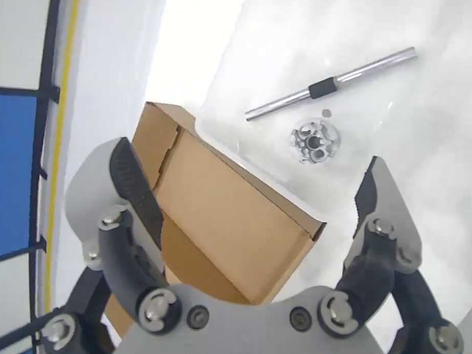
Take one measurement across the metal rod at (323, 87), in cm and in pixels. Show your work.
True span ≈ 21.2 cm
Edges: (245, 117), (416, 52)
Span in the image = sqrt((416 - 245)^2 + (117 - 52)^2) = 183 px
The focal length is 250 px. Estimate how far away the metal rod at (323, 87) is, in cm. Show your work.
Depth = focal length * true span / span in the image = 250 * 21.2 / 183 = 29.0 cm
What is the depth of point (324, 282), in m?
0.34
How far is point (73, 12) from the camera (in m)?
1.30
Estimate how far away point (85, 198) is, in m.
0.09
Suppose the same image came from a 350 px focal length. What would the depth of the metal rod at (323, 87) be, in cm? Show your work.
Depth = focal length * true span / span in the image = 350 * 21.2 / 183 = 40.5 cm
